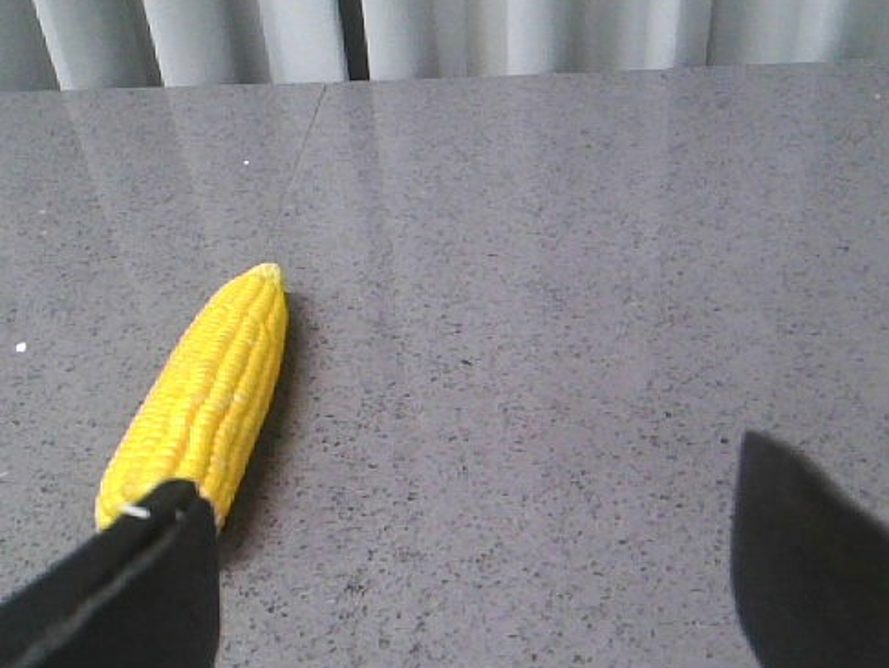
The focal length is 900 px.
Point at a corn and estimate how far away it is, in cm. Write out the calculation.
Location: (194, 429)
Endpoints: (153, 383), (261, 425)
Size in pixels = √((261 − 153)² + (425 − 383)²) = 116 px
Actual size ≈ 4.6 cm
Depth = focal length × actual size / size in pixels = 900 × 4.6 / 116 = 35.7 cm
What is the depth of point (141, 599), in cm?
9.2
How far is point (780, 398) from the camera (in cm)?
41.2
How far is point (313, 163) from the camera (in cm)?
62.2
